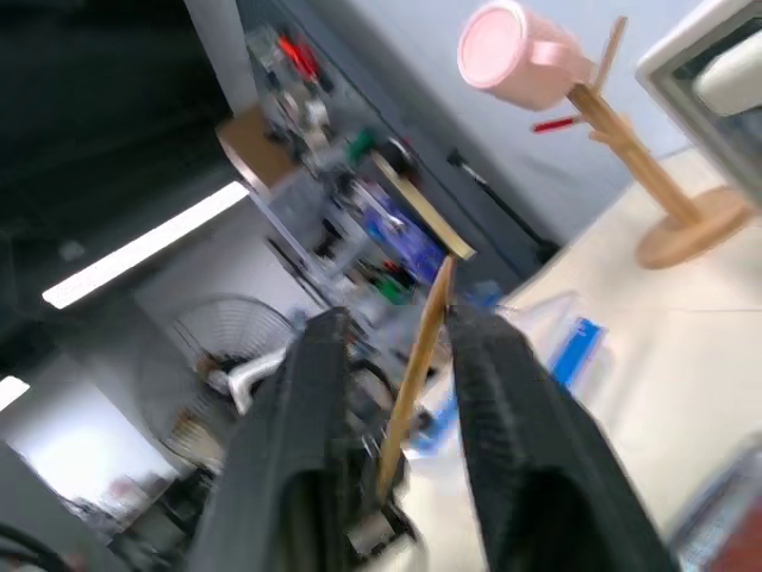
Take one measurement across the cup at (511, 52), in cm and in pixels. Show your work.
True size ~ 12.6 cm
Edge pixels: (464, 29), (574, 84)
Size in pixels = sqrt((574 - 464)**2 + (84 - 29)**2) = 123 px
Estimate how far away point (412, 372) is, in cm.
10.7
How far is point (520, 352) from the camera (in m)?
0.07
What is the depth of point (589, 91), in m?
0.51
